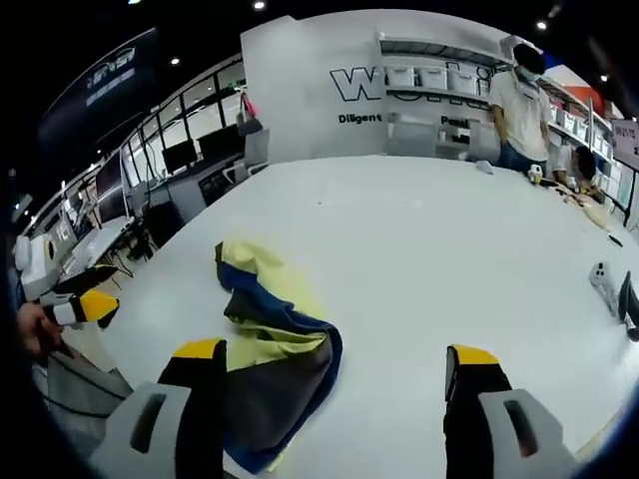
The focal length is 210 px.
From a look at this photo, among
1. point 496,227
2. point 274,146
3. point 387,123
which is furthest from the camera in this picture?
point 274,146

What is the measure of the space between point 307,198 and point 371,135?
223.0 centimetres

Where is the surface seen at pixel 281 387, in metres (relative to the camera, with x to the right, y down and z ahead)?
(-0.047, 0.127, 0.161)

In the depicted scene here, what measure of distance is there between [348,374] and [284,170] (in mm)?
964

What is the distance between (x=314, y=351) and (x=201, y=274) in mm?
325

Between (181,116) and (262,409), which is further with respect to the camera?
(181,116)

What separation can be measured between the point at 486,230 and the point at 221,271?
1.813 feet

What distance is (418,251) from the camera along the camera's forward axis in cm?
35.4

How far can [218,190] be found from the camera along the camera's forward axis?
2052 mm

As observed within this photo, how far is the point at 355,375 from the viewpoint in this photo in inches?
7.89

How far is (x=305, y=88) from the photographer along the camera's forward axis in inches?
81.63

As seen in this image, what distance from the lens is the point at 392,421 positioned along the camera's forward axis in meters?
0.15

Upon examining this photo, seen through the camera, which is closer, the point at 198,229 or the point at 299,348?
the point at 299,348

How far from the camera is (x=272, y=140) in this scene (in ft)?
8.28

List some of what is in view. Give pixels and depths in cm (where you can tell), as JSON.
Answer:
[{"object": "phone", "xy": [603, 275]}, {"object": "garment", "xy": [267, 334], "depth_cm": 21.3}]

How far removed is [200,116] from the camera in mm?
2882

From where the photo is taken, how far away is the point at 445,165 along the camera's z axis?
810mm

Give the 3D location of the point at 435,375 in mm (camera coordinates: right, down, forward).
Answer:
(114, 138, 181)
